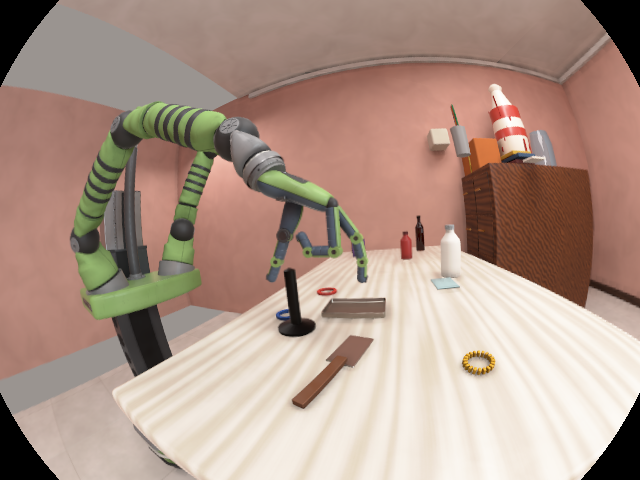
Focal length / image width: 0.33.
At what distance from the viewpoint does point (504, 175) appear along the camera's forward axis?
110.1 centimetres

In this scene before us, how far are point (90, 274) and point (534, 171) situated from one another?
2.537 metres

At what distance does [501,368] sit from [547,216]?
68.13 inches

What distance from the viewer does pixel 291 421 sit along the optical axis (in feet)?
0.707

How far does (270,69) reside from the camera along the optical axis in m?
1.906

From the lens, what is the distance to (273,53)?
1635 mm

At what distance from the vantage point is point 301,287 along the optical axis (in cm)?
92.1

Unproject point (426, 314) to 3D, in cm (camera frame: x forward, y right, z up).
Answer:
(50.0, 28.5, -20.0)

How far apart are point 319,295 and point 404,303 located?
1.052 feet

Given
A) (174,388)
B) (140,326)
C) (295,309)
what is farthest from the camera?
(140,326)

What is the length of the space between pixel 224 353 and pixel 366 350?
12.14 inches

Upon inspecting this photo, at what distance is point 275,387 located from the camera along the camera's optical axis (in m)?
0.292

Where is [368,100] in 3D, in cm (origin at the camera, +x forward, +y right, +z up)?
(192.3, 52.3, 150.4)

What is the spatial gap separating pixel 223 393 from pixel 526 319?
2.171ft

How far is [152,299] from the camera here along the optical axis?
55.6cm

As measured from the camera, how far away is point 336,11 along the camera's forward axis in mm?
1106

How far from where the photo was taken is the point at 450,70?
5.188 feet

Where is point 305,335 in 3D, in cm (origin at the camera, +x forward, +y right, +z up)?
(48.1, -3.5, -23.1)

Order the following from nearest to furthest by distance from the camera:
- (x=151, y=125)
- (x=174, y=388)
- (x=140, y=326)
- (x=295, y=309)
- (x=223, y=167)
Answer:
(x=174, y=388) → (x=151, y=125) → (x=295, y=309) → (x=140, y=326) → (x=223, y=167)

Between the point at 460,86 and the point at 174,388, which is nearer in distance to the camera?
the point at 174,388

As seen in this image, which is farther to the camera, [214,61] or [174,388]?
[214,61]

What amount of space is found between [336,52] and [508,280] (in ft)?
8.367

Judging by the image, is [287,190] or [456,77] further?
[456,77]
